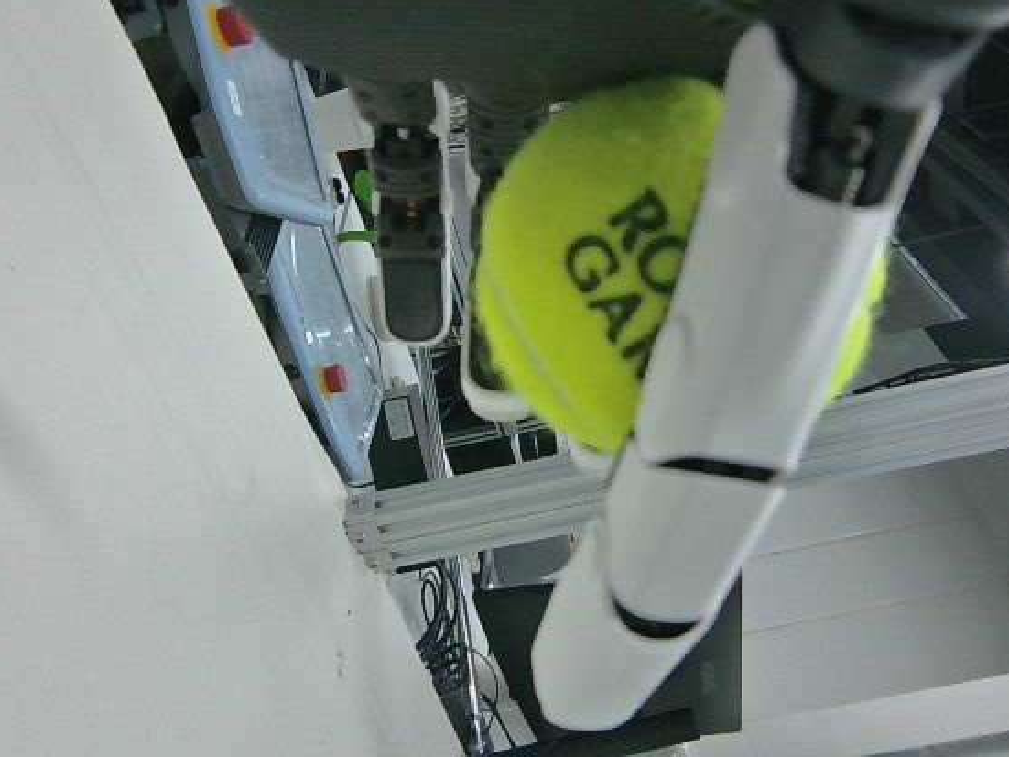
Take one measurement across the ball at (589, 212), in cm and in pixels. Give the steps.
True size: about 4.1 cm
Endpoints: (533, 411), (626, 85)
Apparent size = sqrt((626 - 533)^2 + (411 - 85)^2) = 339 px
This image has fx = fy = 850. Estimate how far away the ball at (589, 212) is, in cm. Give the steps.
Depth = focal length * true size / apparent size = 850 * 4.1 / 339 = 10.3 cm
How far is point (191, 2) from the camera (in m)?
0.569
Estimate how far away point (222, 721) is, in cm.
43.1
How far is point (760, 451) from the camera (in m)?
0.084
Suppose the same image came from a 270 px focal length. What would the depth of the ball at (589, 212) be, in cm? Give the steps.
Depth = focal length * true size / apparent size = 270 * 4.1 / 339 = 3.3 cm
